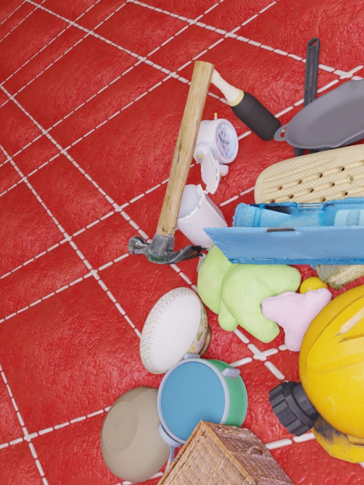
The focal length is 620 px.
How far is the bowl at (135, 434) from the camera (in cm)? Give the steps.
Edge pixels: (136, 387), (136, 482)
Actual size across the view ≈ 15.3 cm
Apparent size = 482 − 387 = 95 px
Depth = focal length × actual size / apparent size = 620 × 15.3 / 95 = 99.9 cm
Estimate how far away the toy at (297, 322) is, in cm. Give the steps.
Edge pixels: (261, 302), (329, 302)
Actual size across the view ≈ 9.3 cm
Apparent size = 329 − 261 = 68 px
Depth = focal length × actual size / apparent size = 620 × 9.3 / 68 = 84.8 cm
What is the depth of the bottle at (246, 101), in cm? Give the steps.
Edge pixels: (212, 75), (274, 133)
Actual size across the view ≈ 14.7 cm
Apparent size = √((274 − 212)² + (133 − 75)²) = 85 px
Depth = focal length × actual size / apparent size = 620 × 14.7 / 85 = 107.2 cm
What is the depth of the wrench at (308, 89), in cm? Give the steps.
Edge pixels: (316, 37), (300, 155)
Actual size across the view ≈ 20.7 cm
Apparent size = √((316 − 300)² + (155 − 37)²) = 119 px
Depth = focal length × actual size / apparent size = 620 × 20.7 / 119 = 107.8 cm
